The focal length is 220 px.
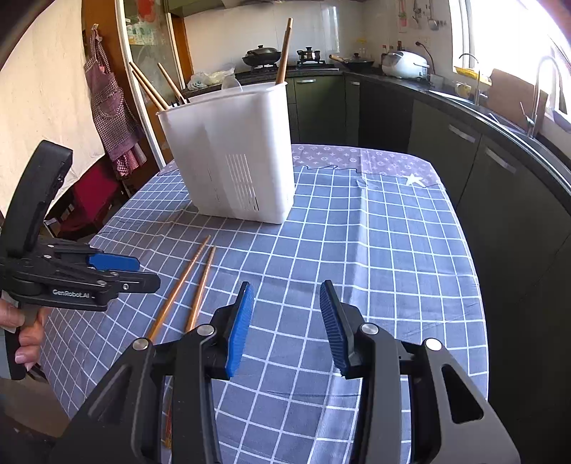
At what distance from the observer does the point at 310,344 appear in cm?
16.4

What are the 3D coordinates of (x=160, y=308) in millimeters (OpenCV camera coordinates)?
(-131, 78, 199)

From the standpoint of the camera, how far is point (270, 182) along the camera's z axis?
22.2 centimetres

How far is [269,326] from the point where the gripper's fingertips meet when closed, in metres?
0.07

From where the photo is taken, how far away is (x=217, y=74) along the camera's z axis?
4.625 ft

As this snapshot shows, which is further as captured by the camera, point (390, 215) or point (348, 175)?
point (348, 175)

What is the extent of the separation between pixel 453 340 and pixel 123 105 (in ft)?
4.89

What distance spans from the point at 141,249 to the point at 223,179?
6.40 inches

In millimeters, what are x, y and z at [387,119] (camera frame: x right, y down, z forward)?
(561, -629, 973)

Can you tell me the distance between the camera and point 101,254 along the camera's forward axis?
6.24 inches

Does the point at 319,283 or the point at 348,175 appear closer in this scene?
the point at 319,283

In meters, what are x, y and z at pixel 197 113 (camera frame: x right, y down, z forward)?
(-0.084, -0.119, 0.178)

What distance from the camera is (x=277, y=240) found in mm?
251

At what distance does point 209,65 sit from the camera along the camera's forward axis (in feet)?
5.00

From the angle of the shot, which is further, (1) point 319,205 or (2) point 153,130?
(2) point 153,130

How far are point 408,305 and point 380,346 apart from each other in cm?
13.5

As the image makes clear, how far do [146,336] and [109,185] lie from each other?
1.43 m

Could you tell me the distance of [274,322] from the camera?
18.2 centimetres

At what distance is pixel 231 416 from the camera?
0.12 m

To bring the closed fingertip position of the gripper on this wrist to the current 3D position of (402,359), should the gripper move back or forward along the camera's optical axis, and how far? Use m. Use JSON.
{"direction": "back", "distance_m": 0.065}

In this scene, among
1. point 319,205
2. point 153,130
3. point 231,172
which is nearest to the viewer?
point 231,172

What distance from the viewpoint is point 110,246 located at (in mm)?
285

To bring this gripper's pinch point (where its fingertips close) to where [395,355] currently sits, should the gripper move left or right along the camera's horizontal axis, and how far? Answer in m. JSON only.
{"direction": "right", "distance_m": 0.038}

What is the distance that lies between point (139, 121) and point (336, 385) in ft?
4.52

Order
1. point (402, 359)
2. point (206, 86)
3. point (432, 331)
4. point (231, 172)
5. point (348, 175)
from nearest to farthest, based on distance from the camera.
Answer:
1. point (402, 359)
2. point (432, 331)
3. point (231, 172)
4. point (348, 175)
5. point (206, 86)

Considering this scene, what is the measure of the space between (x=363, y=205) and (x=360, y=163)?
12.5 centimetres

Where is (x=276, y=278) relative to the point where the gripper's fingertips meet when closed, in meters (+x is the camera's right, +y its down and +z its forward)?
(-0.008, 0.006, 0.085)
